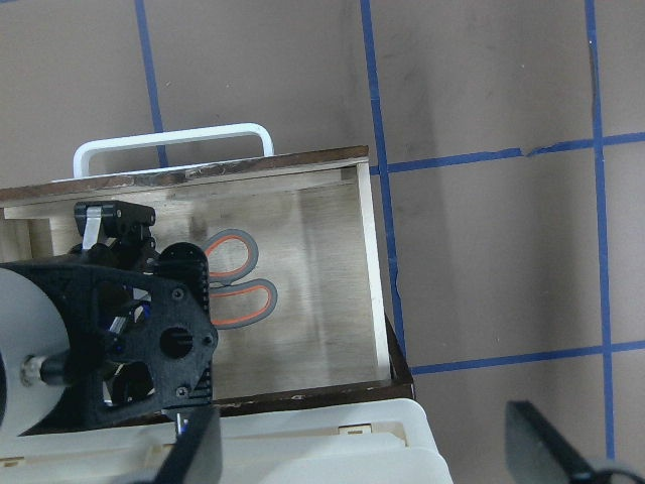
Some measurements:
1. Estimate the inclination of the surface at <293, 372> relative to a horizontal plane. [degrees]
3°
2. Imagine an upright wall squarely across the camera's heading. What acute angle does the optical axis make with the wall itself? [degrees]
8°
